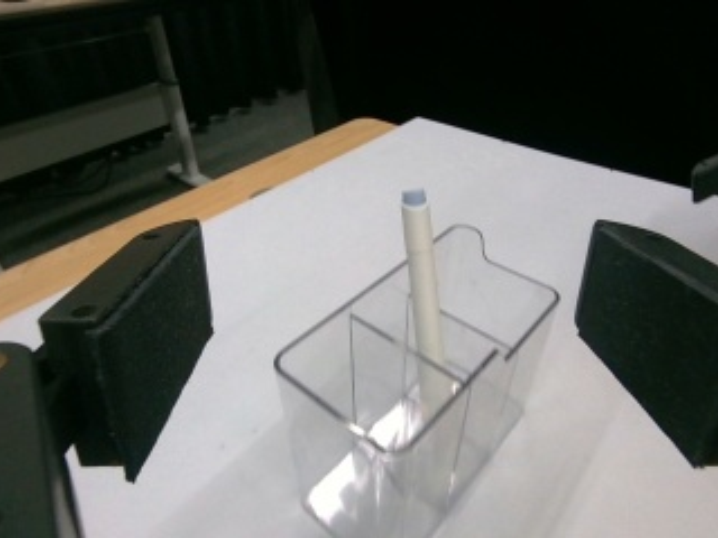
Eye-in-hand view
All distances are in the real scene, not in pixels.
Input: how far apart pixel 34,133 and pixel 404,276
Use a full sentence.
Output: The real-world distance between pixel 34,133 and pixel 404,276 is approximately 165.0 cm.
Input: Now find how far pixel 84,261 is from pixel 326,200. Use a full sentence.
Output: The straight-line distance between pixel 326,200 and pixel 84,261 is 23.0 cm.
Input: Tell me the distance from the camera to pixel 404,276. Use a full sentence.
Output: Pixel 404,276 is at a depth of 23.9 cm.
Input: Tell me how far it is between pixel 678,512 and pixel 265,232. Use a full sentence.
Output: A straight line from pixel 678,512 to pixel 265,232 would be 35.5 cm long.
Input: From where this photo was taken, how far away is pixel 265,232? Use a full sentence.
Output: The image puts pixel 265,232 at a depth of 44.6 cm.
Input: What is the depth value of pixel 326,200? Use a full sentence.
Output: The distance from the camera to pixel 326,200 is 49.3 cm.
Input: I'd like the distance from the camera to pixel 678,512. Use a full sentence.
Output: The z-distance from the camera to pixel 678,512 is 23.5 cm.
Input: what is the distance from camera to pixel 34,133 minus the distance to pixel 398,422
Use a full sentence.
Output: Behind pixel 398,422, at a greater camera distance, sits pixel 34,133, by 119.4 cm.
